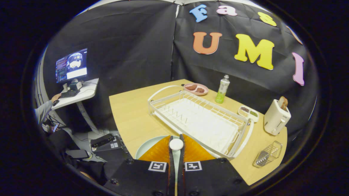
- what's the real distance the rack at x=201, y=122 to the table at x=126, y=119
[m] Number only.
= 0.324
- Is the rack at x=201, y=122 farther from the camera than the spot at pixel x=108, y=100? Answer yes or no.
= No
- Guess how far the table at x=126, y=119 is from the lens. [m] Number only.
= 0.369
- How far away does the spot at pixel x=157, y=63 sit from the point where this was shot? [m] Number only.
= 1.001
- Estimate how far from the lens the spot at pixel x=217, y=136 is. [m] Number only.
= 0.322
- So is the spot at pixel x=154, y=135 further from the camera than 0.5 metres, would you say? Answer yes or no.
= No
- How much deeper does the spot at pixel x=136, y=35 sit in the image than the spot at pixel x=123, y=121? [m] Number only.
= 0.328
